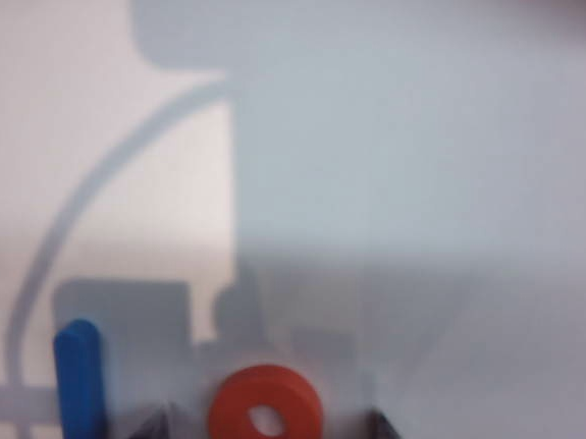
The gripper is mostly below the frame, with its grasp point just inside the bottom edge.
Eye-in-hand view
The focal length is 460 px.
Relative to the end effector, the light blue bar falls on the left.
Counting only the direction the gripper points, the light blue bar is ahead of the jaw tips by 0.6 cm.
